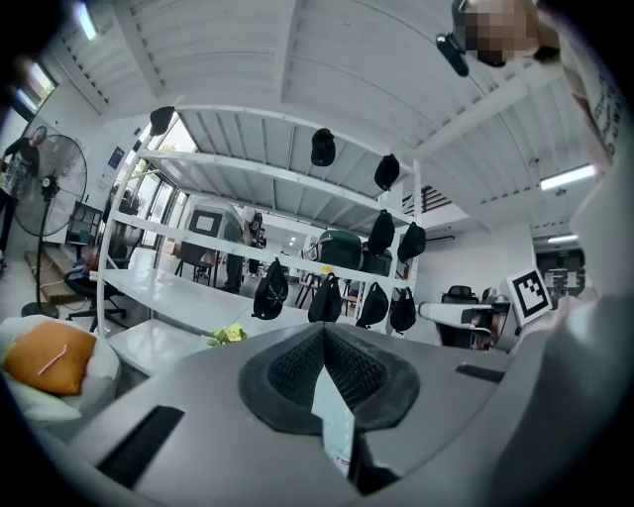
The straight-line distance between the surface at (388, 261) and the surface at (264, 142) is 1.322 metres.
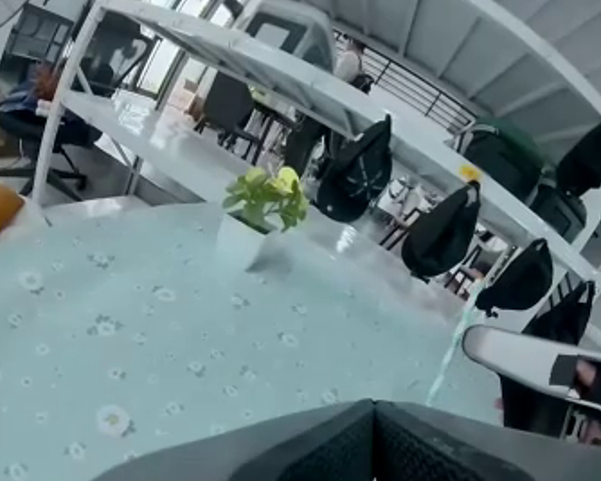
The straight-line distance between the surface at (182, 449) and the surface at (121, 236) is 0.328 metres.
